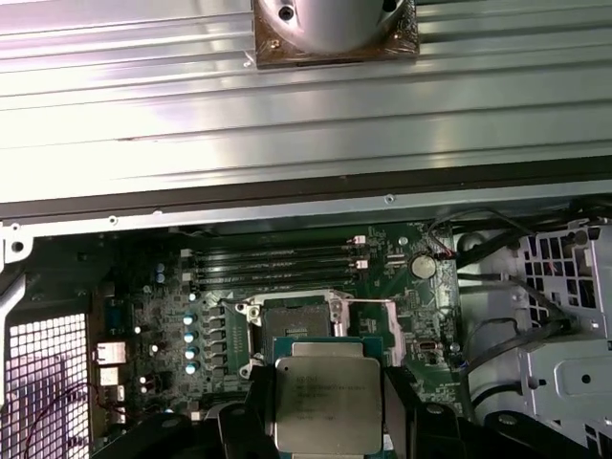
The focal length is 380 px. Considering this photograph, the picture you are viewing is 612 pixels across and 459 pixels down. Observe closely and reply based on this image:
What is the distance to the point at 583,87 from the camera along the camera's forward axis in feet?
1.202

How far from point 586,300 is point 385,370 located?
7.92 inches

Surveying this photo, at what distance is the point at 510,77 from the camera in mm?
370

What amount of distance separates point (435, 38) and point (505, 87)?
8.5 cm

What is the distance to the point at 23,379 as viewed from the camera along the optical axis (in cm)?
23.2

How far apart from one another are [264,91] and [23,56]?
24.7cm

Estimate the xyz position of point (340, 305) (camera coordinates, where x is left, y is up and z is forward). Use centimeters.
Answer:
(-2.9, -6.0, 32.1)

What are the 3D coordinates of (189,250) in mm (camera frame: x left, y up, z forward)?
(98, -13, 319)

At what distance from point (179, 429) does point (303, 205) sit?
113 millimetres

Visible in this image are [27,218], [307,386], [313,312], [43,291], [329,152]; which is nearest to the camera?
[307,386]

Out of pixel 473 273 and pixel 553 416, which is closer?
pixel 553 416

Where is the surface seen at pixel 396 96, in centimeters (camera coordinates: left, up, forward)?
(-8.9, 13.7, 37.1)

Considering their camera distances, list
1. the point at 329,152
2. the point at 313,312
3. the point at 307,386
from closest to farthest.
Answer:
1. the point at 307,386
2. the point at 313,312
3. the point at 329,152

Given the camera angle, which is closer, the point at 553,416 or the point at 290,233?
the point at 553,416

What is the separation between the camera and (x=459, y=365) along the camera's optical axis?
0.314 metres

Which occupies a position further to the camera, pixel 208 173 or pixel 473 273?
pixel 208 173

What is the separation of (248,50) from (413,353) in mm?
329

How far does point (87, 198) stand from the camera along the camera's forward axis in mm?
187

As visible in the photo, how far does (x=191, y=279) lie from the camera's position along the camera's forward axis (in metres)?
0.315

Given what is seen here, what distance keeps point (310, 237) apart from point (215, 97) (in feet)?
0.569

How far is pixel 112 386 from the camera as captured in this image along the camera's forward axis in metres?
0.310

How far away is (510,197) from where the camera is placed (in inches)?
7.28

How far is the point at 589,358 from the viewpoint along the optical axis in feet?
0.791
